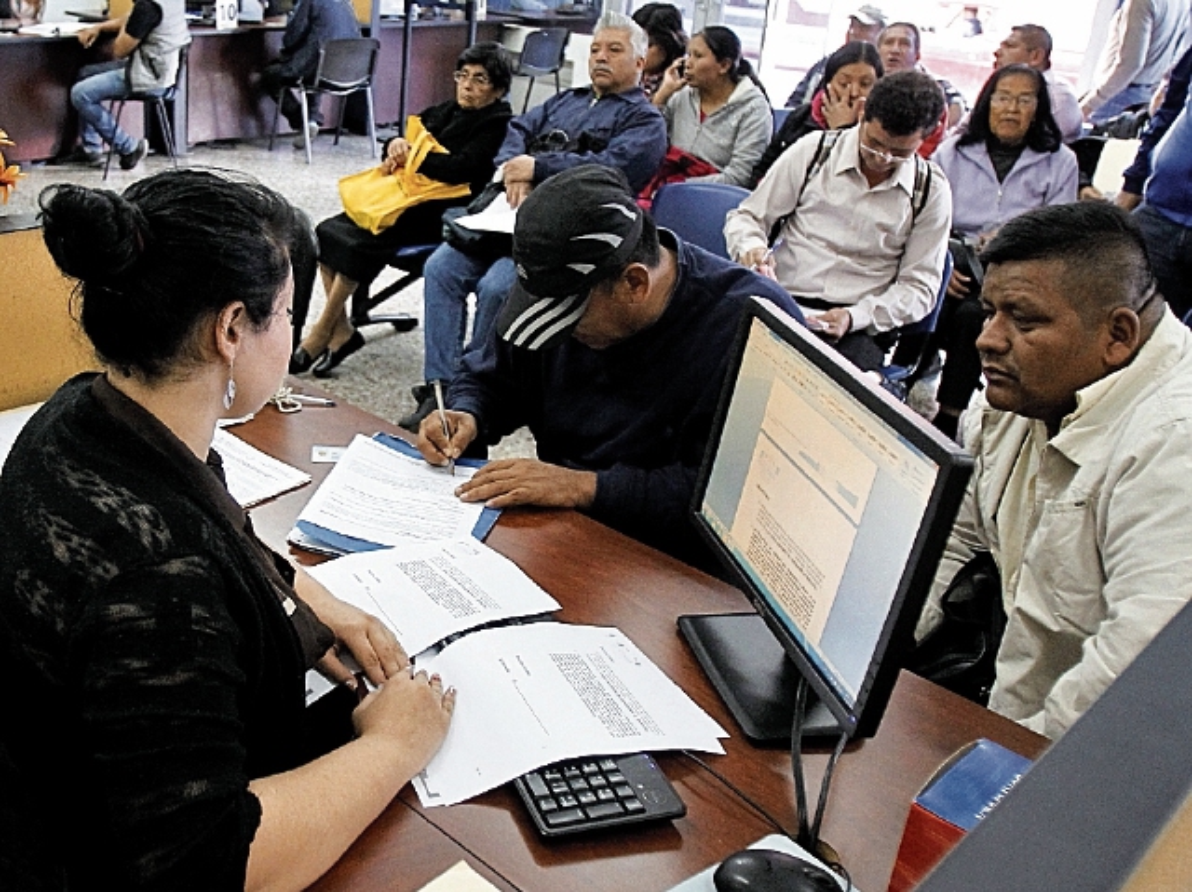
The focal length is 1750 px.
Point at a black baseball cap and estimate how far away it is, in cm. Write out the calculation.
Position in the image: (567, 252)
Edges: (518, 345), (611, 168)
Apparent size = sqrt((611 - 518)**2 + (345 - 168)**2) = 200 px
Real size ~ 23.7 cm
Distance = focal length * real size / apparent size = 1750 * 23.7 / 200 = 207.4 cm
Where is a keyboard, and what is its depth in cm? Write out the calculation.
Position in the image: (598, 794)
Edges: (522, 797), (675, 792)
Apparent size = sqrt((675 - 522)**2 + (797 - 792)**2) = 153 px
Real size ~ 13.4 cm
Distance = focal length * real size / apparent size = 1750 * 13.4 / 153 = 153.3 cm
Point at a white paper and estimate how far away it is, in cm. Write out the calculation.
Position in the image: (552, 704)
Edges: (451, 723), (682, 693)
Apparent size = sqrt((682 - 451)**2 + (723 - 693)**2) = 233 px
Real size ~ 21.9 cm
Distance = focal length * real size / apparent size = 1750 * 21.9 / 233 = 164.5 cm
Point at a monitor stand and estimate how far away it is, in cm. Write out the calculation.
Position in the image: (755, 676)
Edges: (697, 617), (829, 743)
Apparent size = sqrt((829 - 697)**2 + (743 - 617)**2) = 182 px
Real size ~ 18.2 cm
Distance = focal length * real size / apparent size = 1750 * 18.2 / 182 = 175.0 cm
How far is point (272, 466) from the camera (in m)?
2.051
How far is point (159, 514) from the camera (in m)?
1.386
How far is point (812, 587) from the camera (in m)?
1.597
